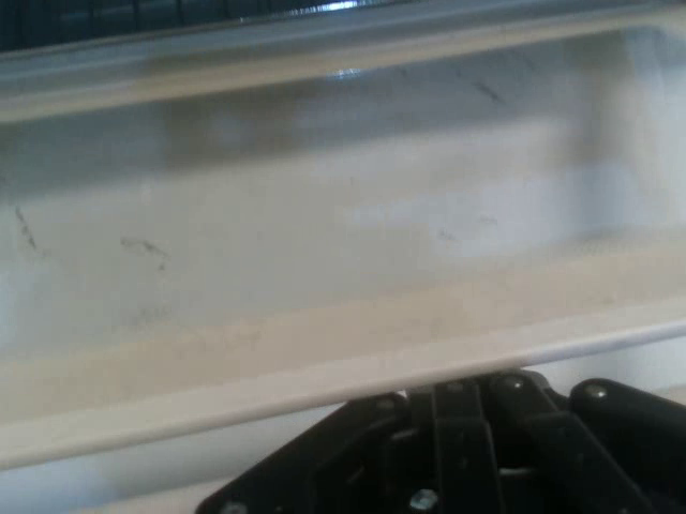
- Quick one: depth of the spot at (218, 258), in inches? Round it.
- 14 in
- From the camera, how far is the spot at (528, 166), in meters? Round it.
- 0.38 m
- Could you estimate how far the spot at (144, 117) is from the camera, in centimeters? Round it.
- 37 cm
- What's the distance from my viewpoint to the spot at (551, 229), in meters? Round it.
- 0.37 m
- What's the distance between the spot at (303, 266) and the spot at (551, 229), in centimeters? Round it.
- 14 cm
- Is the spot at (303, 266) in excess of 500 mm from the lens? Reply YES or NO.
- NO
